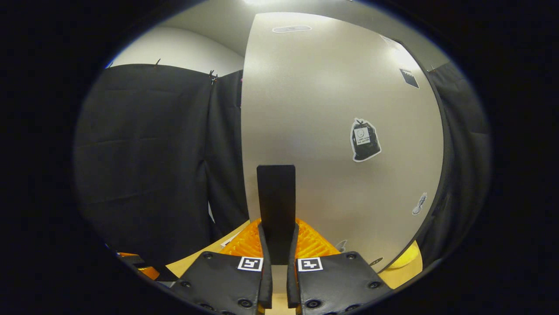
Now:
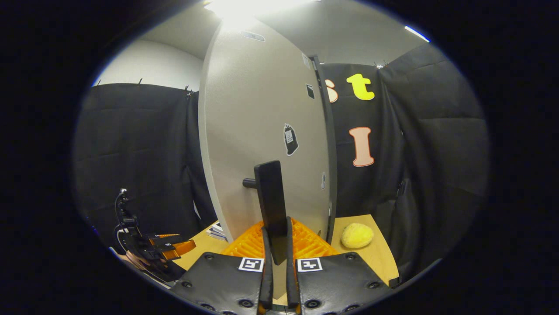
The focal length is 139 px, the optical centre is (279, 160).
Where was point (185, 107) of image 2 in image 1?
[209, 93]
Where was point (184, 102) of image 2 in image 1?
[207, 87]
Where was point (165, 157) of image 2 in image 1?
[182, 146]
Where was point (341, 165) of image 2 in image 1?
hidden
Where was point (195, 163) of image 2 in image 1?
[215, 155]
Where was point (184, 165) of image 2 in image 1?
[202, 156]
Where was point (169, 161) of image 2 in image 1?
[186, 150]
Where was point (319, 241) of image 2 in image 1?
on the gripper
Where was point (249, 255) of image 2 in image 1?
on the gripper
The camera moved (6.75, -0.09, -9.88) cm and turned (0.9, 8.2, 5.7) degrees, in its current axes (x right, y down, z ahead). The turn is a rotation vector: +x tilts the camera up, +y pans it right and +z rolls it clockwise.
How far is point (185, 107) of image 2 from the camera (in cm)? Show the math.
In image 1: (209, 93)
Lens distortion: too large to triangulate
Estimated depth ~ 108.5 cm
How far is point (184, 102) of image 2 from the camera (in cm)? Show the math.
In image 1: (207, 87)
Lens distortion: too large to triangulate
Estimated depth ~ 106.8 cm
